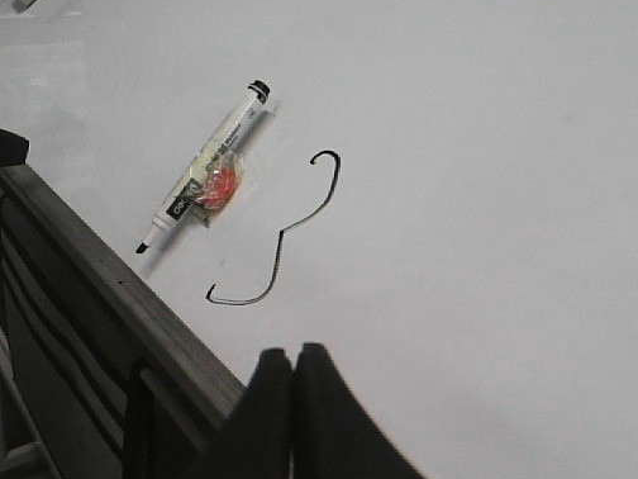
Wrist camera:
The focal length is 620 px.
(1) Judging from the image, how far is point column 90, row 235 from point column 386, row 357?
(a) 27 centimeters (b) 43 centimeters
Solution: a
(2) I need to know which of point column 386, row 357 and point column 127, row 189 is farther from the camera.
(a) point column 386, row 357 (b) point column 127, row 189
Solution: b
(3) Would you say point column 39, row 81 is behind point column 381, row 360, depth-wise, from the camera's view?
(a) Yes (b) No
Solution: a
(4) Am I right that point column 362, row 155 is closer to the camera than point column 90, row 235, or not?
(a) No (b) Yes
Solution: b
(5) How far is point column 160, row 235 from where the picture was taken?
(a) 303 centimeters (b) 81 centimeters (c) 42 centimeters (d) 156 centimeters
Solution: c
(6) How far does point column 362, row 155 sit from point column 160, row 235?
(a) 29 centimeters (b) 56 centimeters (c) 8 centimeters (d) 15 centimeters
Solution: d
